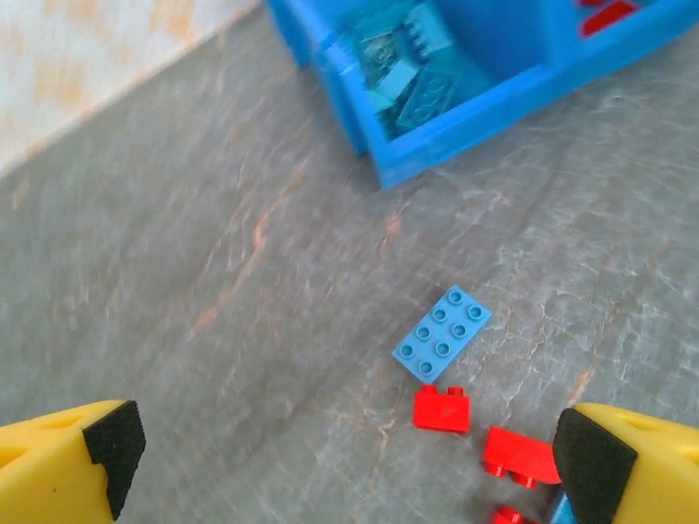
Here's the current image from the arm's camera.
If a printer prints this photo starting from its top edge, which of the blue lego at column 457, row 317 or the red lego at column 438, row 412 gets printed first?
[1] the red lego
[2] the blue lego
2

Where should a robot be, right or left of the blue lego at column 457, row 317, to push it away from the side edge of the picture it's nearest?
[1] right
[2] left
1

